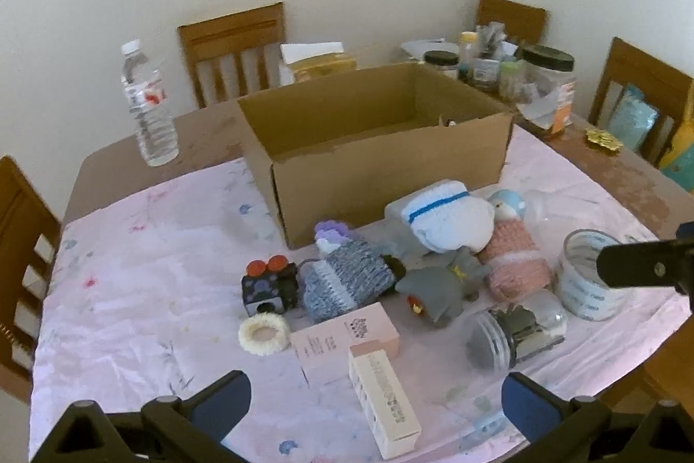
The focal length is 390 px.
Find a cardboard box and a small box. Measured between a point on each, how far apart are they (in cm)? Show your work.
Cardboard box: at (394, 141), depth: about 34.7 cm
Small box: at (396, 429), depth: about 23.6 cm
Offset across the image: about 22.7 cm
Depth offset = 34.7 - 23.6 = 11.1 cm
Straight-line distance = sqrt(offset across the image^2 + depth offset^2) = sqrt(22.7^2 + 11.1^2) = 25.3 cm
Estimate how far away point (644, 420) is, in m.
0.070
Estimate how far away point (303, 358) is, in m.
0.291
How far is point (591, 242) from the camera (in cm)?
34.1
